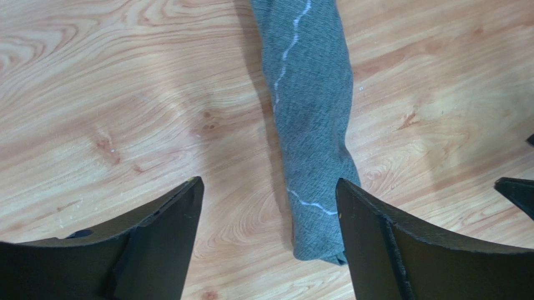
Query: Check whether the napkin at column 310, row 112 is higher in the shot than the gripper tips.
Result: Yes.
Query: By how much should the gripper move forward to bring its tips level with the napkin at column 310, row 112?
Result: Around 3.1 inches forward.
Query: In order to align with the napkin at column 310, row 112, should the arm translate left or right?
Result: Easy: right.
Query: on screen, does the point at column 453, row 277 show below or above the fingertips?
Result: In the photo, the point at column 453, row 277 is below the fingertips.
